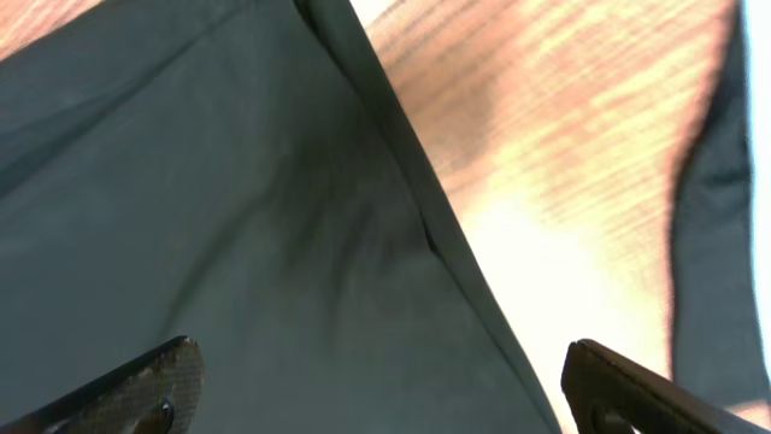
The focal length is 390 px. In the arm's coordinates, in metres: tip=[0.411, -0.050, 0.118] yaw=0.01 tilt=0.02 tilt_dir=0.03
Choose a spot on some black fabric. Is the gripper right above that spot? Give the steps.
Black fabric: at (718, 369)
Spot straight below the gripper: (377, 186)
Error right in the picture ≈ 0.225 m
Error up in the picture ≈ -0.129 m
Picture right, in the arm's axes = (cos(yaw), sin(yaw)) = (cos(0.01), sin(0.01)) = (1.000, 0.010)
Picture up, in the arm's axes = (-sin(yaw), cos(yaw)) = (-0.010, 1.000)
Move = error right * picture right + error up * picture up = 0.225 * (1.000, 0.010) + (-0.129) * (-0.010, 1.000) = (0.226, -0.127) m
New position = tip + move = (0.411, -0.050) + (0.226, -0.127) = (0.637, -0.177) m
Distance to move = sqrt(0.226^2 + (-0.127)^2) = 0.259 m
Lined up (within 0.02 m)? 0.259 >= 0.02, so no
